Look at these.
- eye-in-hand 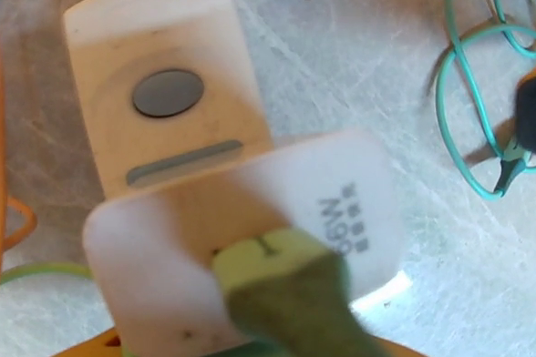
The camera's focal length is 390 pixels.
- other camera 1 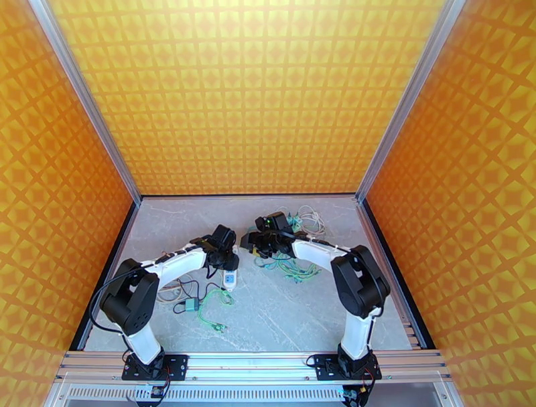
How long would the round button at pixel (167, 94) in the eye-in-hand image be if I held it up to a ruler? About 19 mm
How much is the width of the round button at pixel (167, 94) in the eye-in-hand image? About 13 mm
